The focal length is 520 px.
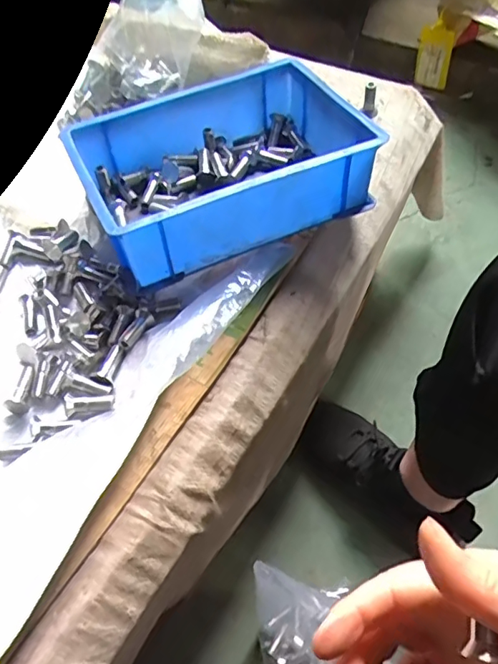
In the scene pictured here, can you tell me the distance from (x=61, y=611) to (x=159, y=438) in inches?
4.92

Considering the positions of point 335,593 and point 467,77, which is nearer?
point 335,593

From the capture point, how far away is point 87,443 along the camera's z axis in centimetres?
37.1

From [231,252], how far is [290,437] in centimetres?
24.0

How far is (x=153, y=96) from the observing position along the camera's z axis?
510mm

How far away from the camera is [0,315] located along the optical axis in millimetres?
445

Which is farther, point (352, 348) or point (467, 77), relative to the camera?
point (467, 77)

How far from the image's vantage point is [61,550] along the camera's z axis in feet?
1.101

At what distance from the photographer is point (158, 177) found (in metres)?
0.500

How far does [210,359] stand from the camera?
0.423 m

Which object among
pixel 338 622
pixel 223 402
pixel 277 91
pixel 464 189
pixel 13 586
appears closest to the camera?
pixel 338 622

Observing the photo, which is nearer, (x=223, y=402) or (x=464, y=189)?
(x=223, y=402)

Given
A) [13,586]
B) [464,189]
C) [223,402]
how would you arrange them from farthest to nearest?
[464,189] → [223,402] → [13,586]

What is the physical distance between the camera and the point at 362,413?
701 mm

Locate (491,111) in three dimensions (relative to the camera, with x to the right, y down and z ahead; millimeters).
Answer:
(484, -439, 1042)

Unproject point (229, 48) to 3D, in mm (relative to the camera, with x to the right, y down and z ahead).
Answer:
(-21, -302, 555)

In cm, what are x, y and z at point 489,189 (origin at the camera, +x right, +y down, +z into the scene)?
(42.3, -25.1, 92.1)

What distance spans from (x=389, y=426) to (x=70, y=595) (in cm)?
47.2

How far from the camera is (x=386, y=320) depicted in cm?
79.1

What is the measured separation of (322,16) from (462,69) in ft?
0.950

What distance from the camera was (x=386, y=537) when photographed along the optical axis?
2.095 feet

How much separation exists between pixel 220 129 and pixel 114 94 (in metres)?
0.108

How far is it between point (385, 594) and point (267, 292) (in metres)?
0.275
